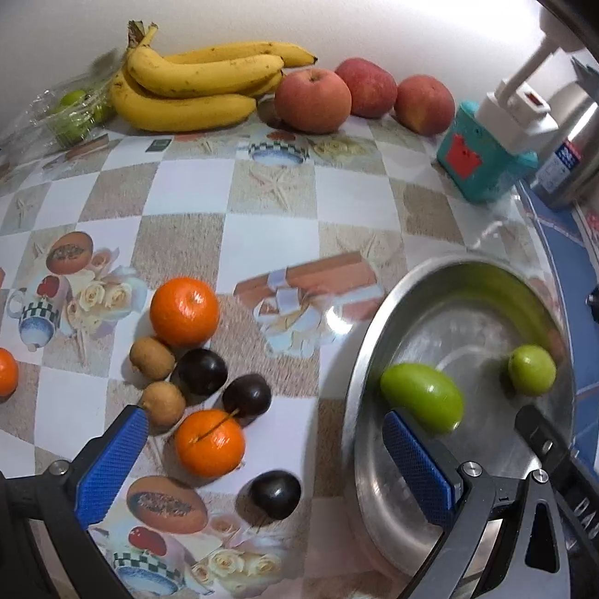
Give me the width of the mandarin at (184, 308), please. 3.8 cm.
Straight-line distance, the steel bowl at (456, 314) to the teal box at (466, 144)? 17.1 cm.
